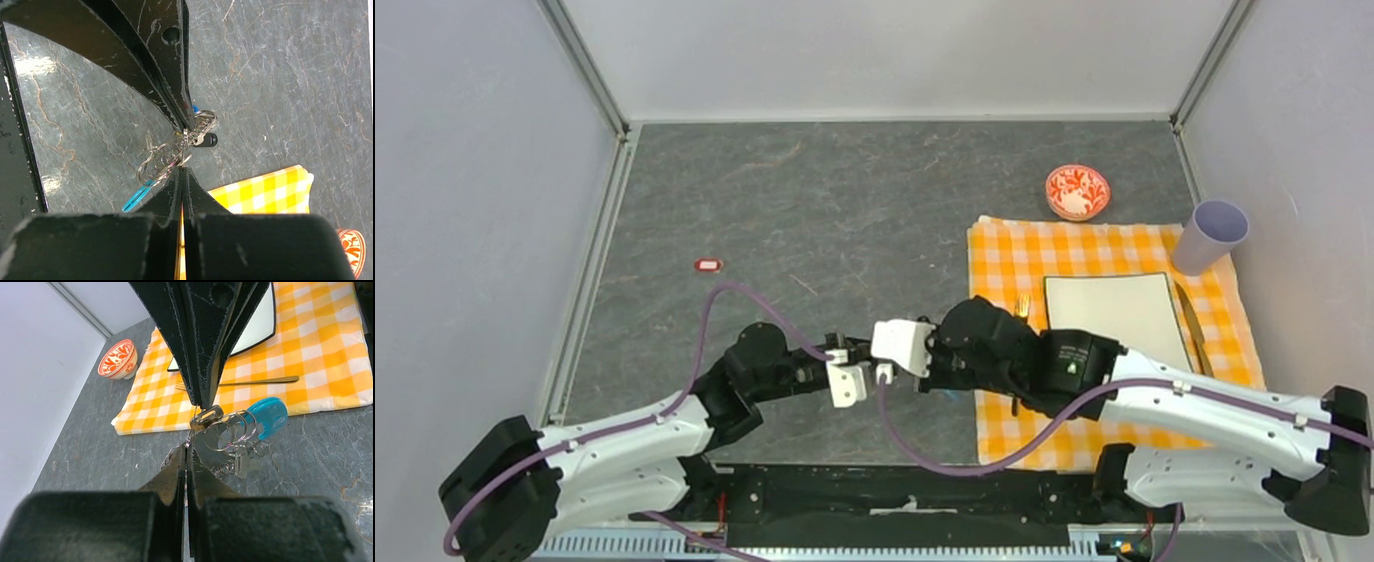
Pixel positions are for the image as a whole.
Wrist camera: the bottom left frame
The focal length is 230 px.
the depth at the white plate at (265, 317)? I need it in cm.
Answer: 39.6
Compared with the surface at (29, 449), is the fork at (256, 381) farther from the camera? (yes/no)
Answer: no
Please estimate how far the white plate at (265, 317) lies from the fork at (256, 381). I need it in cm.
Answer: 13.2
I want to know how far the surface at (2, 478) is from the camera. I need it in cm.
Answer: 54.6
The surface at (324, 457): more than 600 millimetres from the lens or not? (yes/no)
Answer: no
